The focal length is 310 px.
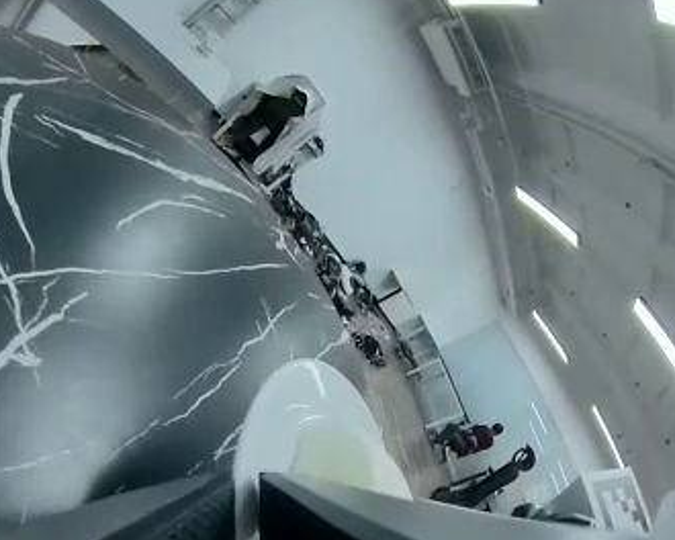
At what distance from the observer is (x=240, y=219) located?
0.432m

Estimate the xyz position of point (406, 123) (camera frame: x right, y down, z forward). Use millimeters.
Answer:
(1054, -2135, 4584)

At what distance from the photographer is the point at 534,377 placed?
6040 millimetres

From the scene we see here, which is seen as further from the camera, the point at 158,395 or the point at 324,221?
the point at 324,221

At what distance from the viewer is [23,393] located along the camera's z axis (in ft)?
0.264

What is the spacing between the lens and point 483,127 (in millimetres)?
4420

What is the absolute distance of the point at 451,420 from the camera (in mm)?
5442

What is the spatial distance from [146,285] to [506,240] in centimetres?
640.8

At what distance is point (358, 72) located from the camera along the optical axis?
4037 millimetres

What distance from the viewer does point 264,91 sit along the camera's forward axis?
2376 mm

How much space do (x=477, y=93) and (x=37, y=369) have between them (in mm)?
4969

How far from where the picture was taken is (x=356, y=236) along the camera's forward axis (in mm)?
5422

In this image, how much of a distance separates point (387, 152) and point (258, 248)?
4739mm

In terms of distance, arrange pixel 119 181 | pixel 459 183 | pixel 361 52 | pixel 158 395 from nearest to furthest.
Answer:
pixel 158 395 < pixel 119 181 < pixel 361 52 < pixel 459 183

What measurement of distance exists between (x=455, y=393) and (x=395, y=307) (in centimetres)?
207.3

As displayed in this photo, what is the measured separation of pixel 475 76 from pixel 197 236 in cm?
467.0

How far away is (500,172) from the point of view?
489.8 centimetres

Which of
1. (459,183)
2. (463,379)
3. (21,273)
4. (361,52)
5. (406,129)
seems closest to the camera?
(21,273)

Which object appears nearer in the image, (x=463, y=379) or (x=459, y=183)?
(x=459, y=183)

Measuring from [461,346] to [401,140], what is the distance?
15.431 feet

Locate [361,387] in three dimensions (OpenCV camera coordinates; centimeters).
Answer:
(4.7, 20.2, 52.2)

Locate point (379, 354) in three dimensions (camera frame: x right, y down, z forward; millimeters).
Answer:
(572, 1086, 4012)

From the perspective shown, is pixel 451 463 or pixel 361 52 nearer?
pixel 361 52
